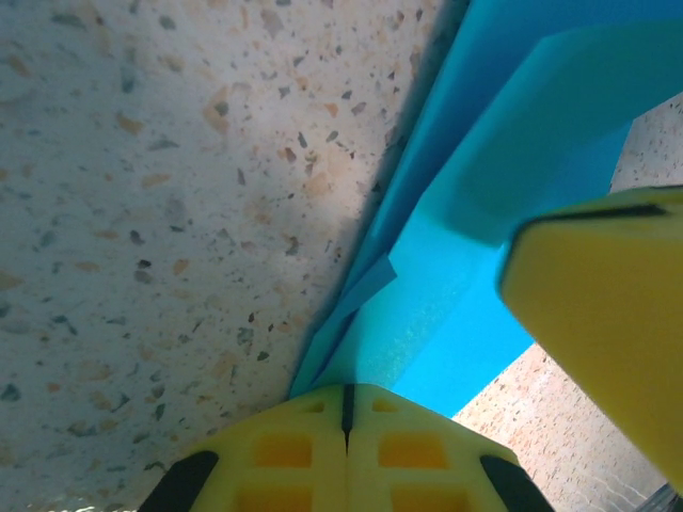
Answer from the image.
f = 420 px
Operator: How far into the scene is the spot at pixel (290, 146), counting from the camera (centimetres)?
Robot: approximately 6.7 cm
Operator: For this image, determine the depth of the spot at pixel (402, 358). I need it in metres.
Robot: approximately 0.098 m
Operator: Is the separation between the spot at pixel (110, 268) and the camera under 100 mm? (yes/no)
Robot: yes
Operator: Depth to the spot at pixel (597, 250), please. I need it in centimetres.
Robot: approximately 5.9 cm
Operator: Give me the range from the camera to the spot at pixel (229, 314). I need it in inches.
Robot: approximately 2.8 in
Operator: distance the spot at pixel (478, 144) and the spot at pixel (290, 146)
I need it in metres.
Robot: approximately 0.042 m
